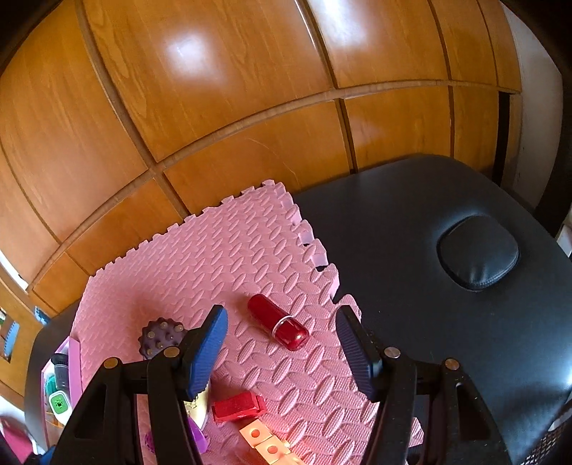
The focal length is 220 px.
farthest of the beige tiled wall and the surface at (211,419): not in frame
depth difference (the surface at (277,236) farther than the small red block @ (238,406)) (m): 0.172
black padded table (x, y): (447,215)
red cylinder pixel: (279,322)
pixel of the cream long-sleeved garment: not in view
